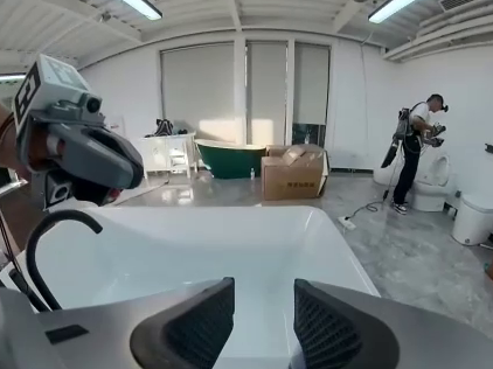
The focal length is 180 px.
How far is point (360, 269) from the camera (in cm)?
52.5
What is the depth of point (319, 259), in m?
0.715
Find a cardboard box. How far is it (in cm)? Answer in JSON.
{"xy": [296, 173], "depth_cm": 221.6}
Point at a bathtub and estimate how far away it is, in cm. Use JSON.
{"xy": [147, 251], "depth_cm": 87.3}
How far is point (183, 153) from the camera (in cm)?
301.9
